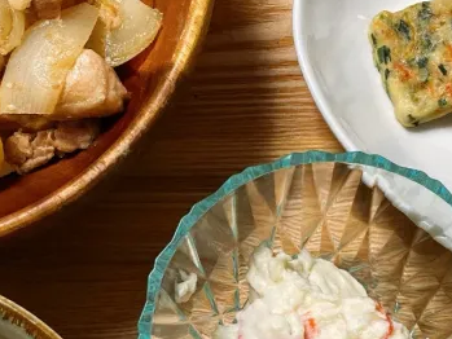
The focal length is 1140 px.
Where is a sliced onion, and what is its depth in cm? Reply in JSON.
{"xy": [45, 61], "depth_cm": 35.4}
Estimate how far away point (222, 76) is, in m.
0.411
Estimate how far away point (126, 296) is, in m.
0.399
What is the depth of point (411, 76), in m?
0.420
